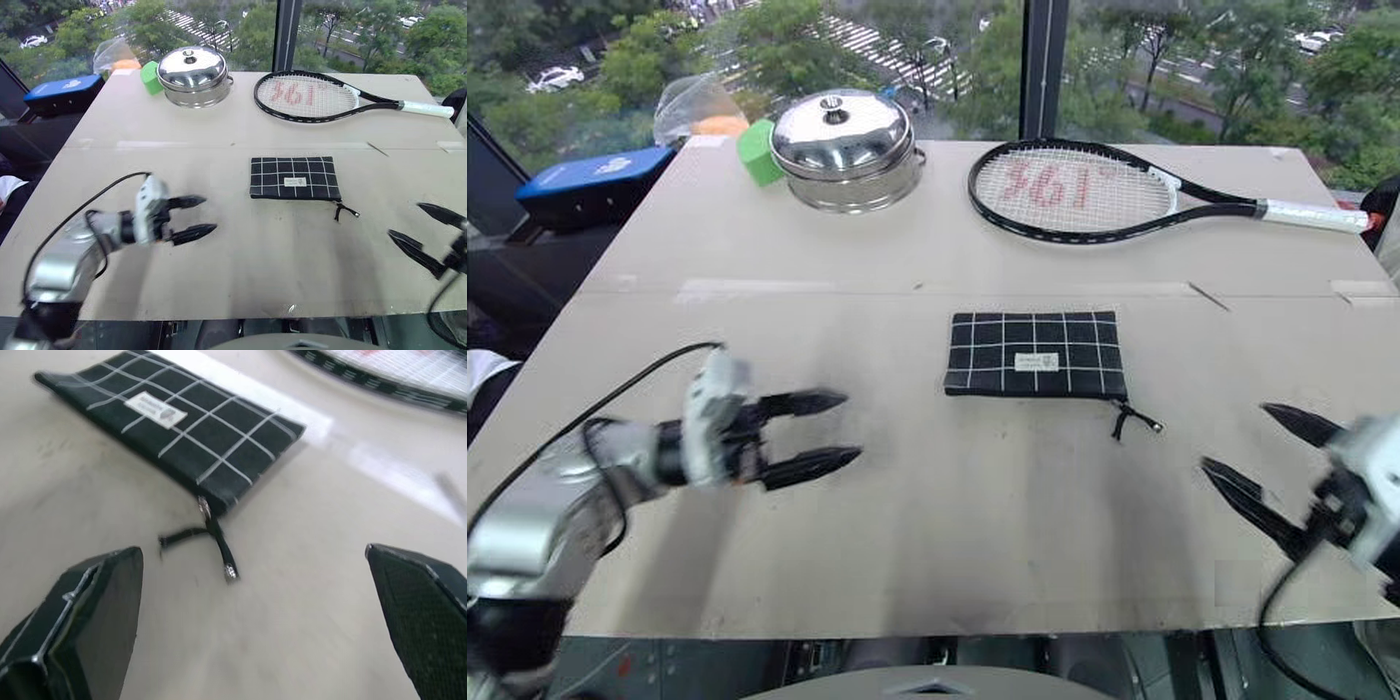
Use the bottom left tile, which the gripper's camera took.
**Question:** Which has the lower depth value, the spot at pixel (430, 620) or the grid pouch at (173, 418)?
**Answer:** Should be the spot at pixel (430, 620).

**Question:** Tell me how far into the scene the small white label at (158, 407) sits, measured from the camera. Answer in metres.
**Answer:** It's about 0.250 metres away.

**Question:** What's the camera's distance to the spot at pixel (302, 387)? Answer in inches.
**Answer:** About 13.0 inches.

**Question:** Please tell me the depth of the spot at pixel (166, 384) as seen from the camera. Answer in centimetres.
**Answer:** Estimated at 27.0 centimetres.

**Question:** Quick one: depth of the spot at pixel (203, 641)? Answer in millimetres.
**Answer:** About 164 millimetres from the camera.

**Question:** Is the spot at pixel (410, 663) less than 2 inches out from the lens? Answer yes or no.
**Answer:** no

